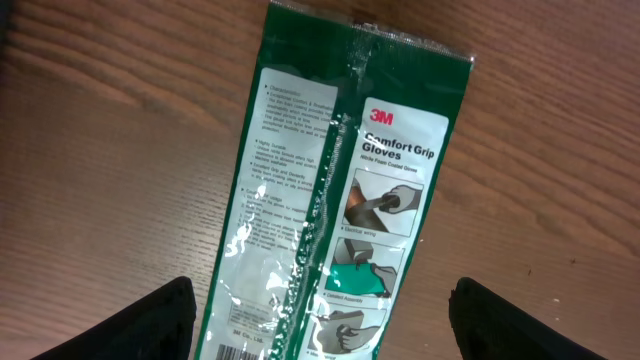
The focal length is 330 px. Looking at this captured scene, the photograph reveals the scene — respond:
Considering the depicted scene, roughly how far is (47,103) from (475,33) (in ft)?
0.945

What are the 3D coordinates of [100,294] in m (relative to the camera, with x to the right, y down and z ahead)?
(-0.161, 0.083, 0.232)

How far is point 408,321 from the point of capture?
260 mm

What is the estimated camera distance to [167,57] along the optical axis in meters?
0.208

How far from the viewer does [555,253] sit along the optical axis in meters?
0.261

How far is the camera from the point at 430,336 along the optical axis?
0.869ft

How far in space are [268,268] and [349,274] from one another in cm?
5.6

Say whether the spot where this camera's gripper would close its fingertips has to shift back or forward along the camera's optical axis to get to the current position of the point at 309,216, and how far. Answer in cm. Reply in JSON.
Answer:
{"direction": "forward", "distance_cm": 12.2}

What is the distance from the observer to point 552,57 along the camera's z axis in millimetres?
232

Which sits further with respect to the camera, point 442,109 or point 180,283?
point 442,109

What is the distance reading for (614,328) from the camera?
28.1 cm

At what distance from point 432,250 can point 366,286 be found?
0.062 metres

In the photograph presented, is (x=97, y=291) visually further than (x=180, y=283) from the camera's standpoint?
Yes

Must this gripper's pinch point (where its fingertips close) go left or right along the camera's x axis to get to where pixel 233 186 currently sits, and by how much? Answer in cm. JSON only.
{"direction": "left", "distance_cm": 5.9}

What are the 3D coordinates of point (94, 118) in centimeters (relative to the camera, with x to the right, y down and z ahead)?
(-14.9, -4.0, 21.1)

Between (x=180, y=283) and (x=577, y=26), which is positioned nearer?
(x=180, y=283)

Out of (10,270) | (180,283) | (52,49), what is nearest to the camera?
(180,283)

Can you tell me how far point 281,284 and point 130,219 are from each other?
4.51 inches

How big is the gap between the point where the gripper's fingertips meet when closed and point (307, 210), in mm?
122

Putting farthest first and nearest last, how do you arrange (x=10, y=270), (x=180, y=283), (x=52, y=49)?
1. (x=10, y=270)
2. (x=52, y=49)
3. (x=180, y=283)

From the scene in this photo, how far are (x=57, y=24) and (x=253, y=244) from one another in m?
0.184

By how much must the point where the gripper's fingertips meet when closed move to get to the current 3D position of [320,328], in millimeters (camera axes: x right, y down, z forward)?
(-1, 72, 135)

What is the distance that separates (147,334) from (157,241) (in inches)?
6.97

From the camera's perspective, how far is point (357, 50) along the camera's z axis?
0.210m

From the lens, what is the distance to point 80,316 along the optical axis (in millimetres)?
234

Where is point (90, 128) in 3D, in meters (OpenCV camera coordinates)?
(-0.153, -0.034, 0.211)

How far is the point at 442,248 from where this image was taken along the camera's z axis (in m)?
0.251
